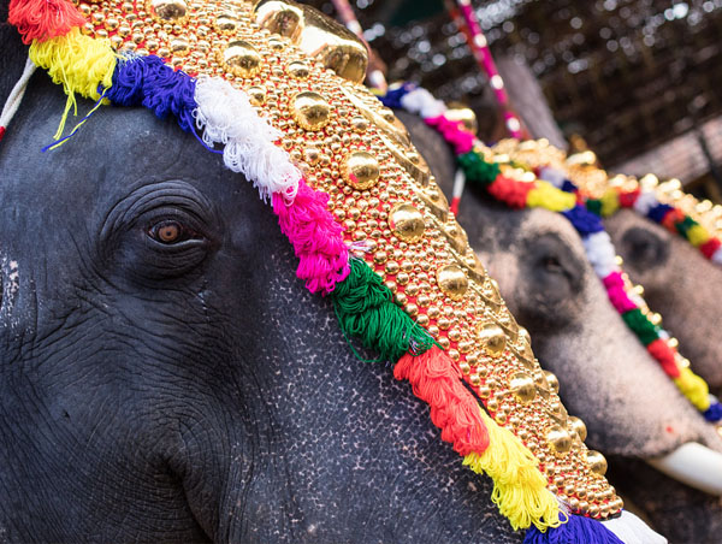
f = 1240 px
How long is the white tassel at [244, 137] in reality?
About 17 centimetres.
Actual length of the red tassel at [445, 398], please.
About 13 centimetres.
What length does the yellow tassel at [515, 479] have?
About 14 centimetres.
How distant is the yellow tassel at [515, 479] from the green tassel at [377, 315]?
About 22 centimetres.
